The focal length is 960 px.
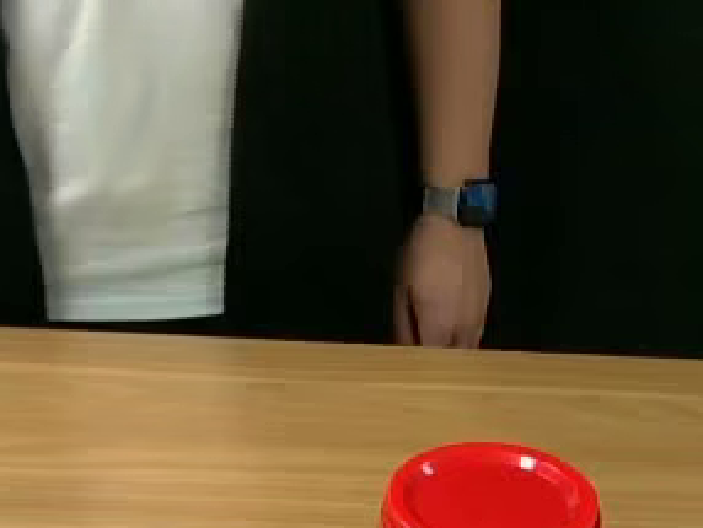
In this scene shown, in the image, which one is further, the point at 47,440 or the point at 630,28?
the point at 630,28

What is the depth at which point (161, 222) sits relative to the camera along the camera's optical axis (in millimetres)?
685

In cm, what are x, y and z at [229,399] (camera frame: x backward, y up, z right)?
(-58.3, -8.3, -7.3)

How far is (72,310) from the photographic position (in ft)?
2.345

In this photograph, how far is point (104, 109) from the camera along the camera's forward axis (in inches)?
26.00

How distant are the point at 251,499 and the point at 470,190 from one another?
11.94 inches

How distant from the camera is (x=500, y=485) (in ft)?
0.891

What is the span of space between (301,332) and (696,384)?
276mm

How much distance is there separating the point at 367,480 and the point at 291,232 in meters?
0.229

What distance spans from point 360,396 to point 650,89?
0.438 metres

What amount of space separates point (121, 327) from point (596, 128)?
0.448 meters

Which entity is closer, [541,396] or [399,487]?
[399,487]

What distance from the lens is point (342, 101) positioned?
2.133ft

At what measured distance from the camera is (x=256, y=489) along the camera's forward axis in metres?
0.485

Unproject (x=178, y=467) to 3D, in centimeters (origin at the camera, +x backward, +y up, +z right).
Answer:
(-50.7, -10.9, -9.1)

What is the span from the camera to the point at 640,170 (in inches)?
34.02

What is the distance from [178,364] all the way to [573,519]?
413mm

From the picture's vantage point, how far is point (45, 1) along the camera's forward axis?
64.4cm

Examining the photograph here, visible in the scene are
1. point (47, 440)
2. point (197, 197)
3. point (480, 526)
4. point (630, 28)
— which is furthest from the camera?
point (630, 28)

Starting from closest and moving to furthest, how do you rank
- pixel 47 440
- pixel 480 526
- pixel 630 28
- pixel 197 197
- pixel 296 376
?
pixel 480 526 < pixel 47 440 < pixel 296 376 < pixel 197 197 < pixel 630 28

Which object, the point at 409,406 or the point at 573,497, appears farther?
the point at 409,406

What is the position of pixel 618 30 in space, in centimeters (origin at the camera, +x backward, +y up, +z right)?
(-83.1, 20.4, 23.4)

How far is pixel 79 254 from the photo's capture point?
27.49 inches
